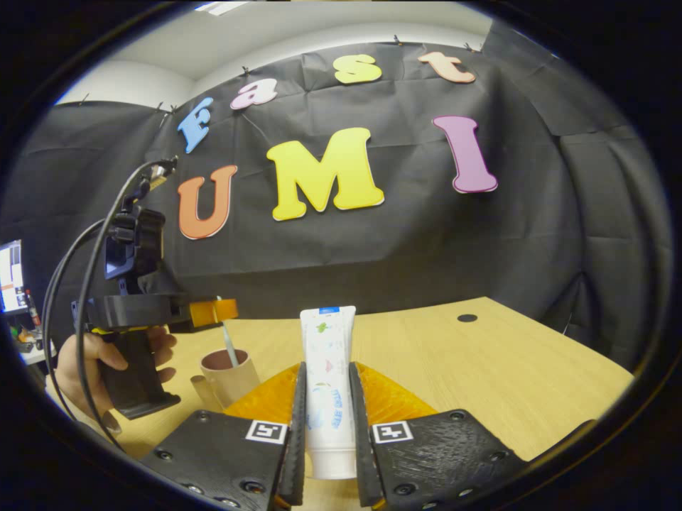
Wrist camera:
For the surface at column 441, row 218 and the surface at column 205, row 290, whose distance to the camera is larger? Reply in plain English.
Of the surface at column 441, row 218 and the surface at column 205, row 290, the camera is farther from the surface at column 205, row 290.
Report the depth difference of the surface at column 401, row 314 with respect to the surface at column 400, row 338. Reply in plain English.
The distance from the camera to the surface at column 401, row 314 exceeds that to the surface at column 400, row 338 by 159 millimetres.
what depth is the surface at column 304, row 414 at
Reply in plain English.
Measured from the camera, the surface at column 304, row 414 is 74 millimetres away.
How far are the surface at column 401, row 314 and the surface at column 428, row 413 from each other? Reply in plain English.
The surface at column 428, row 413 lies at a distance from the surface at column 401, row 314 of about 569 millimetres.
